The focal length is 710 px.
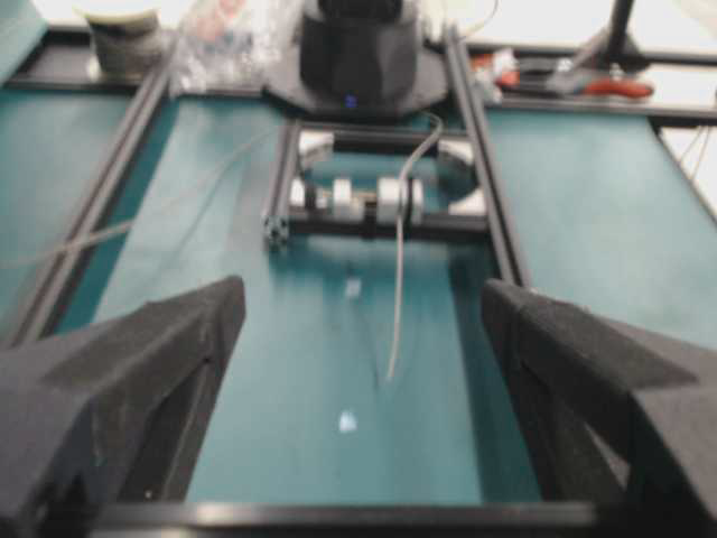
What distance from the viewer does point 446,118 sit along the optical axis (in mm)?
710

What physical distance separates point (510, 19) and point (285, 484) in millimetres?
782

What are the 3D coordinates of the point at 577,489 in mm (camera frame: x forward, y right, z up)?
(122, 40, -39)

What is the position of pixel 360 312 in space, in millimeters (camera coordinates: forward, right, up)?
(484, 9, -33)

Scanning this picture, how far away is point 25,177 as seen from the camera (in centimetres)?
59.8

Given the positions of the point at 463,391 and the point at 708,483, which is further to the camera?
the point at 463,391

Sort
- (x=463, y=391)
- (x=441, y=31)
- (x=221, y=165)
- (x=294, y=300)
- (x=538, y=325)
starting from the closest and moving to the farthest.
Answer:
(x=538, y=325) → (x=463, y=391) → (x=294, y=300) → (x=221, y=165) → (x=441, y=31)

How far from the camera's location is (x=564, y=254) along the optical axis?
0.55 m

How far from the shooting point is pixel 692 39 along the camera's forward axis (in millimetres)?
920

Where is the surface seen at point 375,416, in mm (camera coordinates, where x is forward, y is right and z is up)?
(412, 17, -88)

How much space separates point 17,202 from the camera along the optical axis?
0.57m

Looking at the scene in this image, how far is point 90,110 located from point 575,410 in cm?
68.0

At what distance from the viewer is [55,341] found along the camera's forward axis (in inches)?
4.73

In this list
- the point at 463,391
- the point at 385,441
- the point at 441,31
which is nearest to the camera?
the point at 385,441

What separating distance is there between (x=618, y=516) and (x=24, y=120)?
2.313 ft

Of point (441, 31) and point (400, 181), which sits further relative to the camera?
point (441, 31)

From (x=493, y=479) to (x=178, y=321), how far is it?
293 millimetres

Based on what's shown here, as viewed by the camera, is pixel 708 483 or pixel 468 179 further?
pixel 468 179

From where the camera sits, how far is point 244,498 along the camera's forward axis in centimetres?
36.7

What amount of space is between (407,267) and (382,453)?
6.70 inches

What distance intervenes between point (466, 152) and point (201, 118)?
26.6 cm

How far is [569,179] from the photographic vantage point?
2.112 feet

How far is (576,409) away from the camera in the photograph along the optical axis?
0.11m
